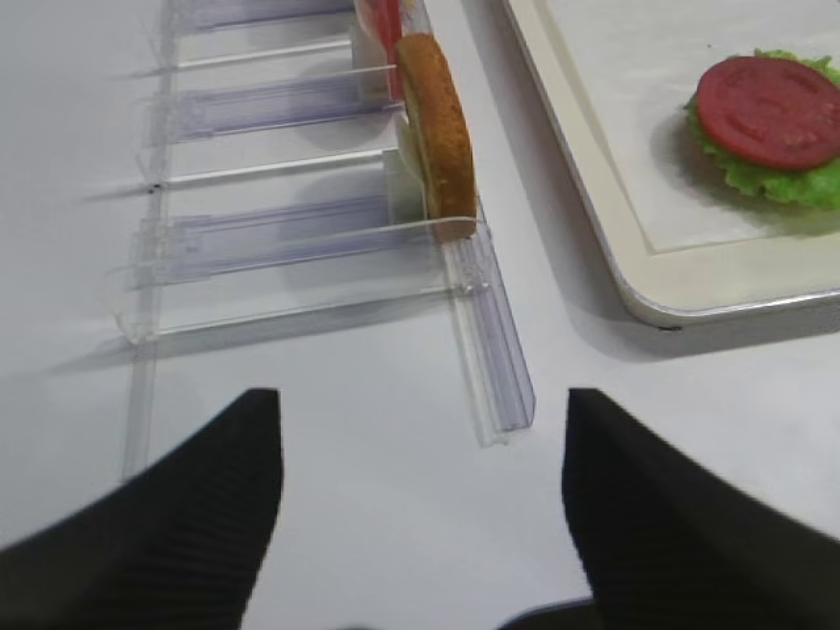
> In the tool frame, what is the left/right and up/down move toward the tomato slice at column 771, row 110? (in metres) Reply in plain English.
The sideways and vertical offset from the gripper's axis to the tomato slice at column 771, row 110 is 0.192 metres right and 0.030 metres up.
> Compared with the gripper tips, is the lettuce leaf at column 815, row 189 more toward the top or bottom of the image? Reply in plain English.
The lettuce leaf at column 815, row 189 is closer to the top edge than the gripper tips.
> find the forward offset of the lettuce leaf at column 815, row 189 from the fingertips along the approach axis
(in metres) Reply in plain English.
Looking down the gripper's axis, the fingertips are behind the lettuce leaf at column 815, row 189 by 0.224 metres.
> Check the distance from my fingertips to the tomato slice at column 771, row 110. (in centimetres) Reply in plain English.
The gap from the gripper tips to the tomato slice at column 771, row 110 is around 32.4 centimetres.
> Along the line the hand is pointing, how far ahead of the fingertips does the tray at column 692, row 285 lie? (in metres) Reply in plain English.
In the pointing direction, the distance still to close between the jaws and the tray at column 692, row 285 is 0.200 metres.
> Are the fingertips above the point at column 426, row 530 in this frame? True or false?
True.
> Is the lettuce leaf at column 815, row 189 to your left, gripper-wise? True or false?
false
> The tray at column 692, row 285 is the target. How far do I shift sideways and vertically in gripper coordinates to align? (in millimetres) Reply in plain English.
Aligning the claw with the tray at column 692, row 285 in the gripper's frame takes 138 millimetres right and 49 millimetres down.
